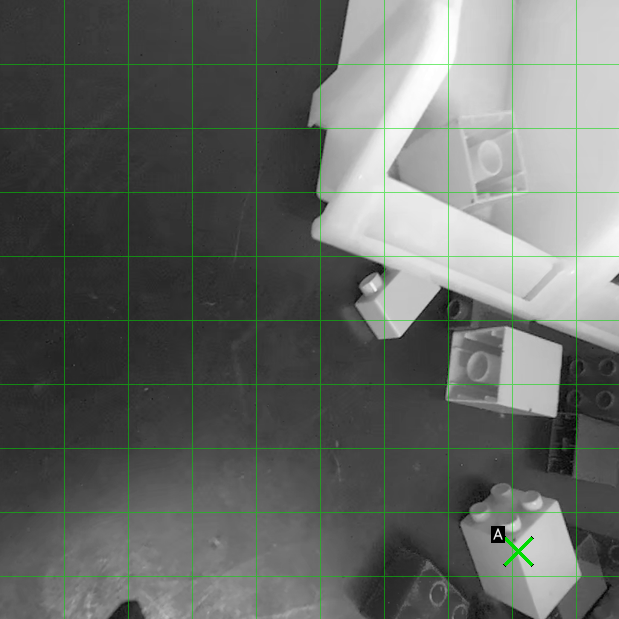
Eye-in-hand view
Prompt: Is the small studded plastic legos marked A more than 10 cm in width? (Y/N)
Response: N

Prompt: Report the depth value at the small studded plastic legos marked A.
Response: About 20.9 cm

